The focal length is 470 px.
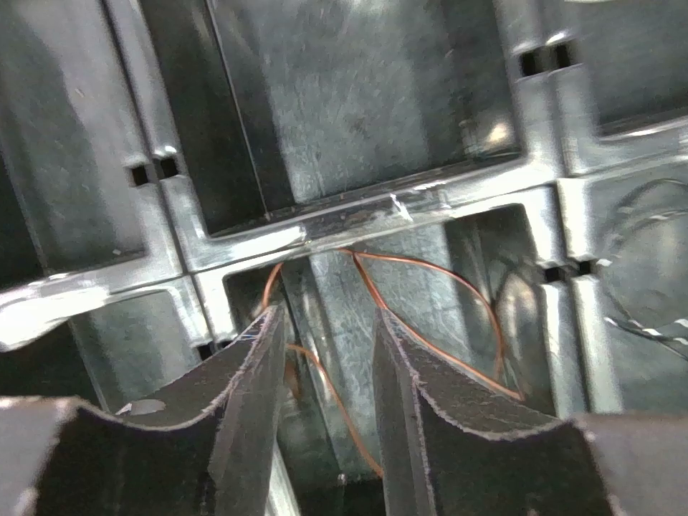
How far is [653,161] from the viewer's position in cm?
14.0

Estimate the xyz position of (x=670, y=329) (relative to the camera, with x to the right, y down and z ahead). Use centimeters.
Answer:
(16.1, 3.5, 23.3)

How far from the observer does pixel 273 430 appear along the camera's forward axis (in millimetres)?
117

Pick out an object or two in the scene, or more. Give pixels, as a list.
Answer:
- orange cable [425,266]

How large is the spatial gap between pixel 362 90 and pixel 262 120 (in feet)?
0.16

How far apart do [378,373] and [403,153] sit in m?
0.12

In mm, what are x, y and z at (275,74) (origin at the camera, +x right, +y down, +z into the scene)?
(-32, -85, 216)

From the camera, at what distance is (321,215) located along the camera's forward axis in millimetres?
147

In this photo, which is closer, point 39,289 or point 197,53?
point 39,289

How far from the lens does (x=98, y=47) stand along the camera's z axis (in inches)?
5.56

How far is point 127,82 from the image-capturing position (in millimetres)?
143

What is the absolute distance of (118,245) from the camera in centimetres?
23.5

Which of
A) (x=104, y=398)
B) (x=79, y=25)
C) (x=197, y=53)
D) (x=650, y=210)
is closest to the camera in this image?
(x=79, y=25)

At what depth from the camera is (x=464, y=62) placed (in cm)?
19.0

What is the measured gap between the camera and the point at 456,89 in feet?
0.69

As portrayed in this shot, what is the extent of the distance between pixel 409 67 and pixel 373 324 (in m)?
0.12

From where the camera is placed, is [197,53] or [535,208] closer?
[535,208]

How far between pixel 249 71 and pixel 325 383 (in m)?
0.16
